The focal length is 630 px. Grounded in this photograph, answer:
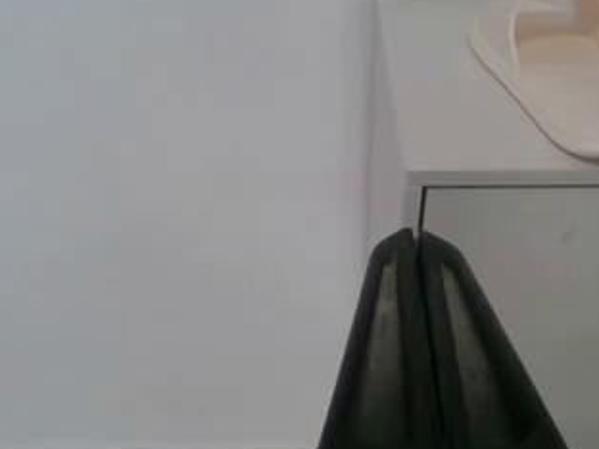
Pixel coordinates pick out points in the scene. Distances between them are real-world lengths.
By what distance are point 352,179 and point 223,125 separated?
15.3cm

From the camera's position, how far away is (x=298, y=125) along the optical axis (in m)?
0.691

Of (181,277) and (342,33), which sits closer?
(342,33)

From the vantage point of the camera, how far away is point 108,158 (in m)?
0.723

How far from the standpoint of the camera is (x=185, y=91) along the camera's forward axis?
677mm

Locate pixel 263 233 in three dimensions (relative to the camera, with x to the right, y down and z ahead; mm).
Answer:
(-43, 12, 769)

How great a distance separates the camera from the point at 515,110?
0.409 m

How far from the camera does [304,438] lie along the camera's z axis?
39.26 inches

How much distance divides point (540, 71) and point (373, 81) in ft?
0.676

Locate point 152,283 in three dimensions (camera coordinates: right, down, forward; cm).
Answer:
(-18.8, 7.7, 82.1)

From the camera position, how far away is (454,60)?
474 millimetres

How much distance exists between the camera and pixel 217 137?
2.308 feet

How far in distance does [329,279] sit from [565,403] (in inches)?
14.84

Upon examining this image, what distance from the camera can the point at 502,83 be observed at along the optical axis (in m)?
0.439

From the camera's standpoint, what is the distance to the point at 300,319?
849mm

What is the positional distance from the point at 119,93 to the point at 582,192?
491 millimetres

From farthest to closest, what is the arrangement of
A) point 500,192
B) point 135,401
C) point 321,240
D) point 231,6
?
point 135,401 > point 321,240 > point 231,6 > point 500,192

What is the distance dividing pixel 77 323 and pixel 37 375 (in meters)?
0.132

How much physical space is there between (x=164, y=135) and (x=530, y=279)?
44.5 cm

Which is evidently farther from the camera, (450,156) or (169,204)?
(169,204)

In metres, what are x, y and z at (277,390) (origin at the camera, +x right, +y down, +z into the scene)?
(-0.034, 0.252, 0.937)

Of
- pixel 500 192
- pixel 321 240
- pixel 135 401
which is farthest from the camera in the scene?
pixel 135 401
